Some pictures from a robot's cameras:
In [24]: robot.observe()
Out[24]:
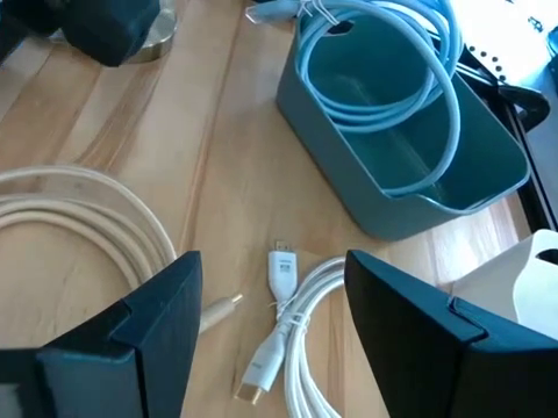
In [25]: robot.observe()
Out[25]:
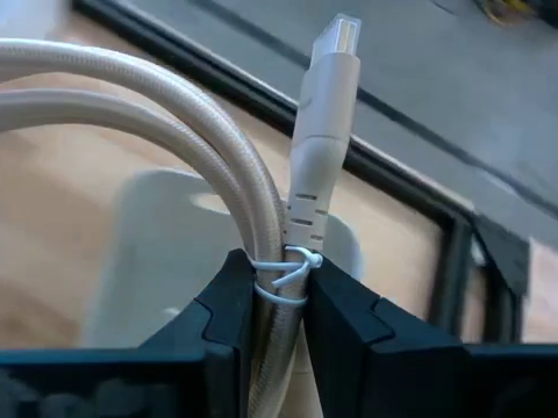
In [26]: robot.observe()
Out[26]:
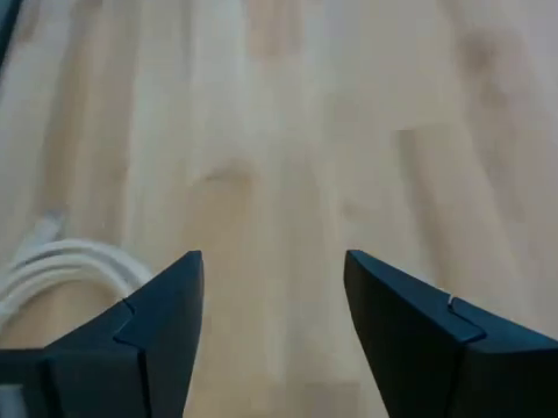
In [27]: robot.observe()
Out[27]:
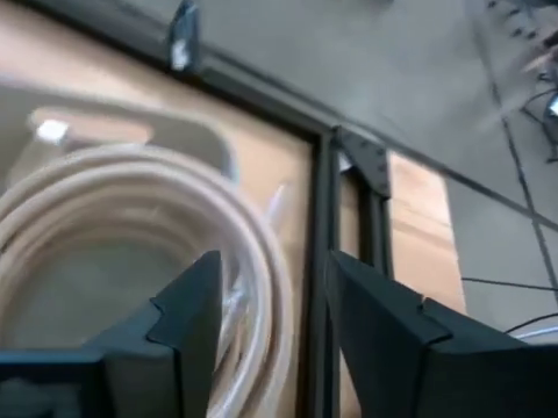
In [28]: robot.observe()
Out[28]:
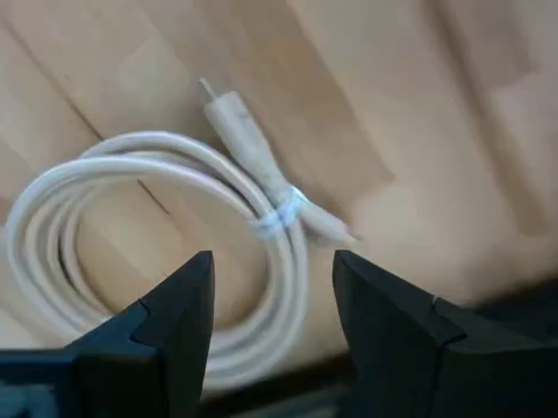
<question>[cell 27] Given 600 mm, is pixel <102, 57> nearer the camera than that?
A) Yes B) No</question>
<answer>A)</answer>
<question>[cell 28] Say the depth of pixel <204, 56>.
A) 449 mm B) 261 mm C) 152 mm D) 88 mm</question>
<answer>C)</answer>
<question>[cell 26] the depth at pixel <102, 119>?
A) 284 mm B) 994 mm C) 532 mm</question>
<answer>A)</answer>
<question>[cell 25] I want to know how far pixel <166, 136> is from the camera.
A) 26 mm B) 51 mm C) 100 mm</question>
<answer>C)</answer>
